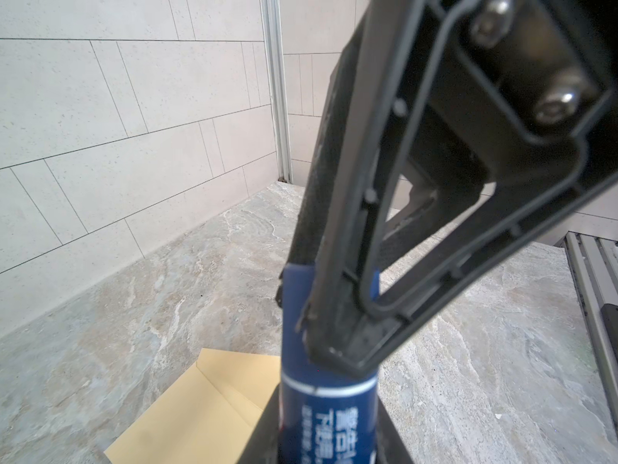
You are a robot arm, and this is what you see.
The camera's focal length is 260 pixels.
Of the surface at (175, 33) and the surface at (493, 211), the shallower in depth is the surface at (493, 211).
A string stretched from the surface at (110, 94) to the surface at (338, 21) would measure 477 millimetres.
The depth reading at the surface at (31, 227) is 413 millimetres.
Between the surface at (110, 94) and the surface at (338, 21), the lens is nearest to the surface at (110, 94).
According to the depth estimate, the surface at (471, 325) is 352 millimetres from the camera.
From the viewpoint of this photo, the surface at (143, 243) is 555 millimetres away.
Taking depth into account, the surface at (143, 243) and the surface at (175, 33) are 383 millimetres apart.
